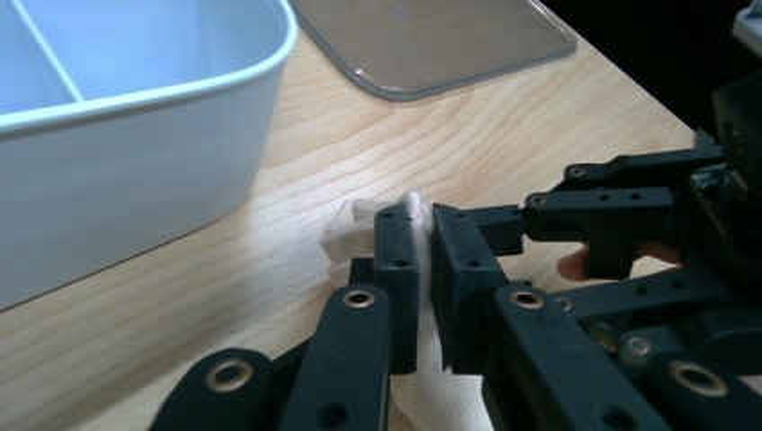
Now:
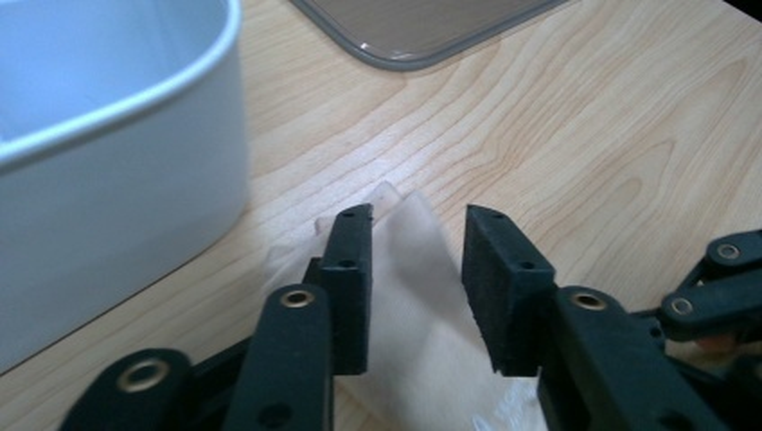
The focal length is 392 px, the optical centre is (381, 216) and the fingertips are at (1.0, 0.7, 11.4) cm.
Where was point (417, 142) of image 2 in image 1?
[399, 161]
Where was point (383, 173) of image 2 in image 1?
[369, 182]
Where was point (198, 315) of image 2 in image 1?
[198, 279]
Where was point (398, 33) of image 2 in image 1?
[390, 68]
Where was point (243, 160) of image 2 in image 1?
[261, 151]
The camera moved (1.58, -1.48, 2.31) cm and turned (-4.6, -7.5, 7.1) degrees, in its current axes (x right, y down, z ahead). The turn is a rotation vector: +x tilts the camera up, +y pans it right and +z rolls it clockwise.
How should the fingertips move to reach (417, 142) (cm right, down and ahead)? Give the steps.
Same point in image 1: (399, 161)
Lens distortion: small
Without the rotation = (399, 161) rotated by (4.6, 7.5, -7.1) degrees = (442, 122)
Parallax in x = 442 - 417 = 25 px
Pixels from centre = 442 - 381 = 61 px
Depth = (focal length * move right - pixels from centre * move ahead) / parallax = (392 * 1.58 - 61 * 2.31) / 25 = (619.36 - 140.91) / 25 = 478.45 / 25 = 19.1 cm
Right of the camera = (x - centre x) * depth / focal length = (417 - 381) * 19.1 / 392 = 1.8 cm
Down from the camera = (y - centre y) * depth / focal length = (142 - 216) * 19.1 / 392 = -3.6 cm
From the fingertips = (right, down, depth) - fingertips = (1.8, -3.6, 19.1) - (1.0, 0.7, 11.4) = (0.8, -4.3, 7.7) cm
Between the fingers? no
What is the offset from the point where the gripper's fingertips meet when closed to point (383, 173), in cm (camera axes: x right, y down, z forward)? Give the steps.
Same point in image 1: (369, 182)
Lens distortion: small
Without the rotation = (369, 182) rotated by (4.6, 7.5, -7.1) degrees = (414, 148)
Parallax in x = 414 - 383 = 31 px
Pixels from centre = 414 - 381 = 33 px
Depth = (focal length * move right - pixels from centre * move ahead) / parallax = (392 * 1.58 - 33 * 2.31) / 31 = (619.36 - 76.23) / 31 = 543.13 / 31 = 17.5 cm
Right of the camera = (x - centre x) * depth / focal length = (383 - 381) * 17.5 / 392 = 0.1 cm
Down from the camera = (y - centre y) * depth / focal length = (173 - 216) * 17.5 / 392 = -1.9 cm
From the fingertips = (right, down, depth) - fingertips = (0.1, -1.9, 17.5) - (1.0, 0.7, 11.4) = (-0.9, -2.6, 6.1) cm
Between the fingers? no
